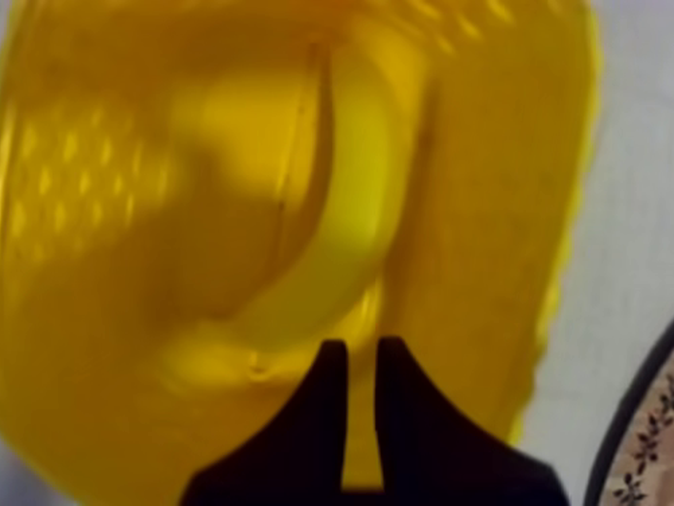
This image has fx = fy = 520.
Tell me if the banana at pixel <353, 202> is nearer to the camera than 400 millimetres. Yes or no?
Yes

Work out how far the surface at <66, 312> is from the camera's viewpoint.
Somewhere near 196 millimetres.

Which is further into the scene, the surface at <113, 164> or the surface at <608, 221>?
The surface at <608, 221> is the more distant one.

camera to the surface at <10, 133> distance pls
About 158 millimetres.

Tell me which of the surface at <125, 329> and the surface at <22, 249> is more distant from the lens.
The surface at <125, 329>.

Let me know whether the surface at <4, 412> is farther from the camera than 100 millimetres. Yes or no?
Yes

